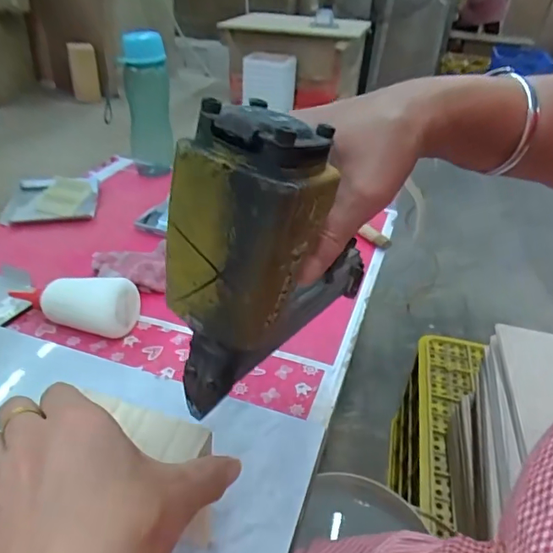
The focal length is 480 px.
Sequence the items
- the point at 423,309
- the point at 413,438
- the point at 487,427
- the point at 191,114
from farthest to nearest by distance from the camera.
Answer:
the point at 423,309 > the point at 191,114 > the point at 413,438 > the point at 487,427

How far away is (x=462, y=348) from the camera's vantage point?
112.4 centimetres

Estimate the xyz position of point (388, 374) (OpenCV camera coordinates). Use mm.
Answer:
(342, 298, 1478)

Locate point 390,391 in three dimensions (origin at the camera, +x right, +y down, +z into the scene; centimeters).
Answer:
(33.4, 33.9, 142.2)

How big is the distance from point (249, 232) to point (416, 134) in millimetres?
124

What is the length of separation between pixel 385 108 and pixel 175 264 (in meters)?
0.142

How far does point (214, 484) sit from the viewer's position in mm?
255

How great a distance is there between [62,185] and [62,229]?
119mm

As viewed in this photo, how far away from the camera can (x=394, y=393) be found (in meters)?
1.421

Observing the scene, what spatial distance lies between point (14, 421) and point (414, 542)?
0.335 meters

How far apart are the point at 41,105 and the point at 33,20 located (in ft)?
0.664

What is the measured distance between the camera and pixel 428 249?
6.257ft

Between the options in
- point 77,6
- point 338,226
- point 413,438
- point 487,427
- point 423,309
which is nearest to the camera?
point 338,226

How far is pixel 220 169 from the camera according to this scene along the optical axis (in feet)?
0.625

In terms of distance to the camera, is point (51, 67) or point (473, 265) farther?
point (473, 265)

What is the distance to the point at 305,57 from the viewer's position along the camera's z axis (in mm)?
1196

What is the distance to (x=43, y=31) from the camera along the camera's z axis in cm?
123.9

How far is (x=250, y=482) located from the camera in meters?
0.392

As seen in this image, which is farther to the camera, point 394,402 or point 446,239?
point 446,239

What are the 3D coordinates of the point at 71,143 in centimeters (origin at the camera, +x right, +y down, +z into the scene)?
(-47.5, -30.8, 112.1)

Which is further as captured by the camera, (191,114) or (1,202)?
(191,114)

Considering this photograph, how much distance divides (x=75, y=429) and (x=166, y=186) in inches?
27.54

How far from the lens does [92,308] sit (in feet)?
1.667
